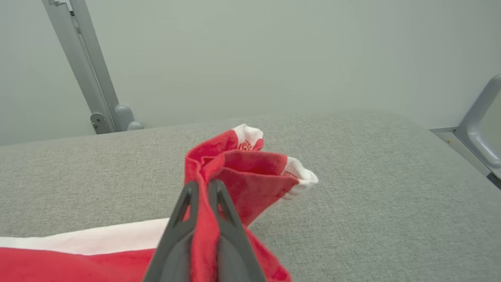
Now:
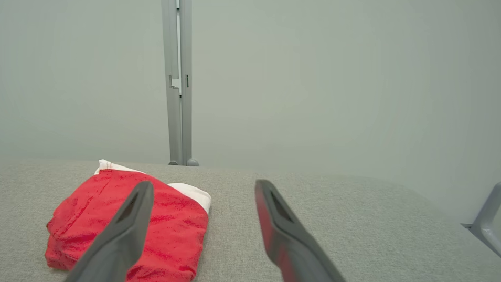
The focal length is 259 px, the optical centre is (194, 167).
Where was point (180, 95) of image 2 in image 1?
[71, 12]
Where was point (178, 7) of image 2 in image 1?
out of view
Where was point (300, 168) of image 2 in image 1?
[259, 93]
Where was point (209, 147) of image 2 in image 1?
[137, 84]
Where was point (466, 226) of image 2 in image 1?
[450, 130]
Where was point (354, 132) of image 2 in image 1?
[326, 34]
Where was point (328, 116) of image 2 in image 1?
[291, 14]
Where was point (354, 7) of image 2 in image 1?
out of view
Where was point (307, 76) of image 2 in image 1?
out of view
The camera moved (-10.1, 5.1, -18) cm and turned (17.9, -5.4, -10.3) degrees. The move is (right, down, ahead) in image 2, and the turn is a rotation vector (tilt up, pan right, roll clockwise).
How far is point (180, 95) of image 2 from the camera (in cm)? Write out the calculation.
In image 1: (71, 12)
Lens distortion: small
Corrected for the turn = (71, 12) rotated by (-17.9, 5.4, 10.3) degrees = (131, 96)
Parallax in x = 131 - 180 = -49 px
Pixels from centre = 131 - 194 = -63 px
Depth = (focal length * move right - pixels from centre * move ahead) / parallax = (259 * (-10.1) - (-63) * (-18)) / (-49) = (-2615.9 - 1134) / (-49) = -3749.9 / (-49) = 76.5 cm
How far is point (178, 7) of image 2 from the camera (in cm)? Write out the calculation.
In image 1: out of view, so can't triangulate
Estimated depth ≈ 66.4 cm
